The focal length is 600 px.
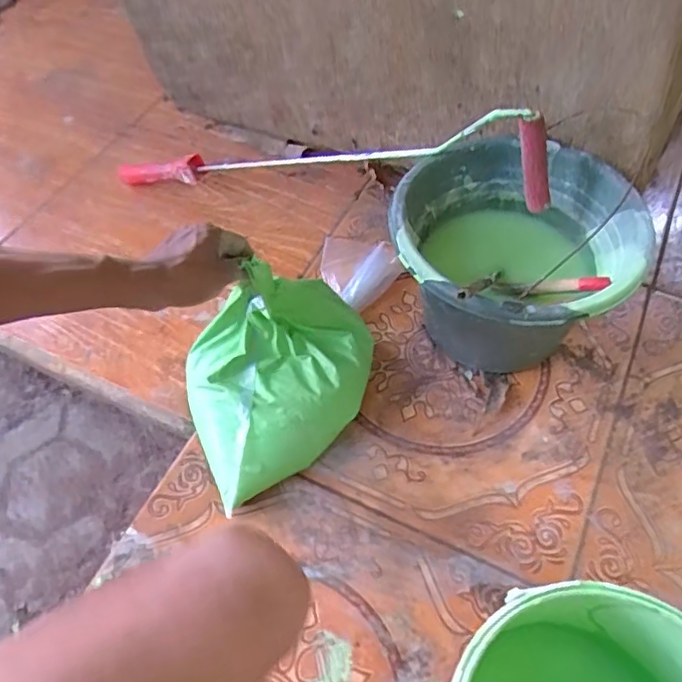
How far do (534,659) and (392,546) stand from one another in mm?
163

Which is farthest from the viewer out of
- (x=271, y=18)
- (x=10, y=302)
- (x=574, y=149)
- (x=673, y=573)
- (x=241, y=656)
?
(x=271, y=18)

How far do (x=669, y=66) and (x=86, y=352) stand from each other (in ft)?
2.265

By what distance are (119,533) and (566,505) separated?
0.451 metres

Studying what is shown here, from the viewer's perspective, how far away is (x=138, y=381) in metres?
0.697

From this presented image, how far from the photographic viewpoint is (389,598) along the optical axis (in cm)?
54.7

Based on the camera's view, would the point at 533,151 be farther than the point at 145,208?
No

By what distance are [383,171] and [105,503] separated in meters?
0.566

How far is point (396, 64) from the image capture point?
0.680 m

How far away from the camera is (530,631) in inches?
17.70

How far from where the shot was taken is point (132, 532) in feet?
1.943

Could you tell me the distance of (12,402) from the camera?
0.713 m

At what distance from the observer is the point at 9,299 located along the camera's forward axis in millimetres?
393

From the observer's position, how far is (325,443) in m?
0.618

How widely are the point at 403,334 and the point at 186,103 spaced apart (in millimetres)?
551

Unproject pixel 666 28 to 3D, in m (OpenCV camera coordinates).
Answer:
(0.283, -0.272, 0.520)

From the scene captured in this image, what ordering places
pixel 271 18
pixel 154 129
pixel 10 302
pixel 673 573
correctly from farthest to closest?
pixel 154 129 > pixel 271 18 > pixel 673 573 > pixel 10 302

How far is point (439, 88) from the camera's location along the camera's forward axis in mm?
685

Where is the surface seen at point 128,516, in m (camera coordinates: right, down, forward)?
(-0.220, 0.182, 0.620)

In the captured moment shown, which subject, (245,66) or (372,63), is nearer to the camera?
(372,63)

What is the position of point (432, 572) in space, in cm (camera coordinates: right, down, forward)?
(8.5, 21.5, 55.6)

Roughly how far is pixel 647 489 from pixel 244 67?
28.24 inches

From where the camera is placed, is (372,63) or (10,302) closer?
(10,302)
